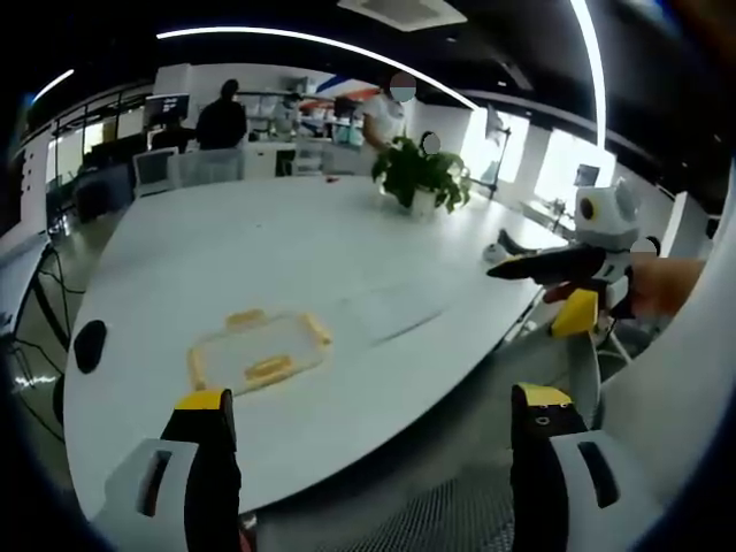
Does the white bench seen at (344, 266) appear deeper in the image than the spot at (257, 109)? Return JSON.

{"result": false}

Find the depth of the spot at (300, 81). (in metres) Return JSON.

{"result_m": 3.735}

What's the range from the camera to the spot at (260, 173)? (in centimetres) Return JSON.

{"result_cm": 251.1}

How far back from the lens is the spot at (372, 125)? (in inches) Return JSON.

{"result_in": 59.5}

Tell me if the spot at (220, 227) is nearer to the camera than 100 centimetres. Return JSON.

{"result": true}

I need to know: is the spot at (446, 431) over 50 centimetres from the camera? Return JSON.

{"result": false}

